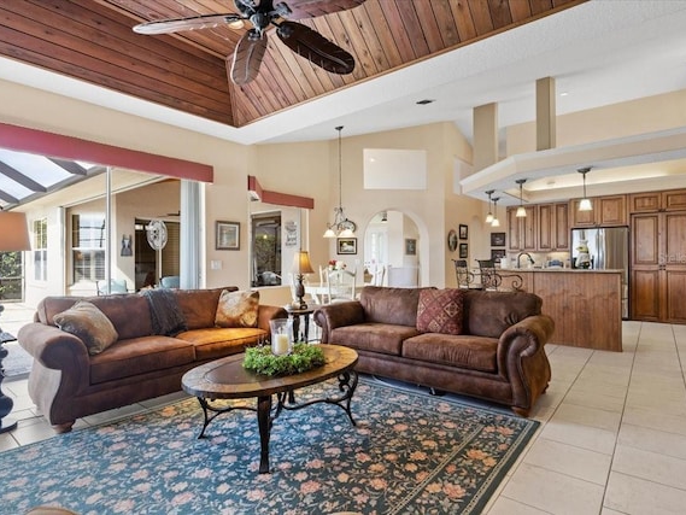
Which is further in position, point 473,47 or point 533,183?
point 533,183

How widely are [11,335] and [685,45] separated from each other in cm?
865

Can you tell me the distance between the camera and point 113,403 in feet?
9.59

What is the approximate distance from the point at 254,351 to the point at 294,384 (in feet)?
1.64

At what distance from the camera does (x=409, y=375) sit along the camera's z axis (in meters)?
3.57

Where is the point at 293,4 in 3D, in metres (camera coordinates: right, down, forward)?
(-0.29, -1.50, 2.29)

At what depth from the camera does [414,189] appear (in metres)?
8.65

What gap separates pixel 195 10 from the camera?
11.5 ft

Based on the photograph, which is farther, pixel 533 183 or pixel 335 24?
pixel 533 183

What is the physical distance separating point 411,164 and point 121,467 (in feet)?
25.5

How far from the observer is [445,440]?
2617 mm

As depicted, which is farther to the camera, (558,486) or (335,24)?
(335,24)

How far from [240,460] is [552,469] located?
1.85m

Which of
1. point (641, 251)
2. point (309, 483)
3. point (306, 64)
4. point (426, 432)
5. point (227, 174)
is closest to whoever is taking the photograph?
point (309, 483)

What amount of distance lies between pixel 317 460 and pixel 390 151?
7575 millimetres

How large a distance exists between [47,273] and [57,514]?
5.15 meters

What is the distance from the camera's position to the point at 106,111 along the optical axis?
427 centimetres

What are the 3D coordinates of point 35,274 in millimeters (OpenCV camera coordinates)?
(-3937, 215, 4873)

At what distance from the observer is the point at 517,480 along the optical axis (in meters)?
2.18

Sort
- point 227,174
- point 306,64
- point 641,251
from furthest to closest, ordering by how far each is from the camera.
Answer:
point 641,251, point 227,174, point 306,64

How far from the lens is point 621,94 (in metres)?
6.86

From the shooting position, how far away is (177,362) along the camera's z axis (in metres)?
3.30

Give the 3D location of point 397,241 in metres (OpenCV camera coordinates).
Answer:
(1.57, -0.46, 11.33)
